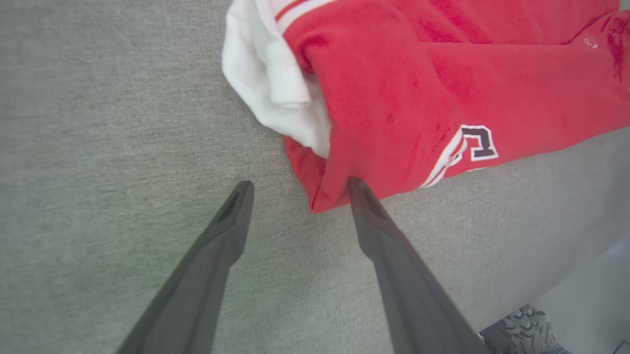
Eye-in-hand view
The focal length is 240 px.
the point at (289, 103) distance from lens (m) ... 0.090
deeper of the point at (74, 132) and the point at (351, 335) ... point at (351, 335)
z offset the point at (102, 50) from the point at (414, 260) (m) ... 0.041
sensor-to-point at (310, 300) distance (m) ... 0.137
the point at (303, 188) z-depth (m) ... 0.130
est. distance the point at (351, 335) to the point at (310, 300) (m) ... 0.039
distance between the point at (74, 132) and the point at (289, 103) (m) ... 0.098
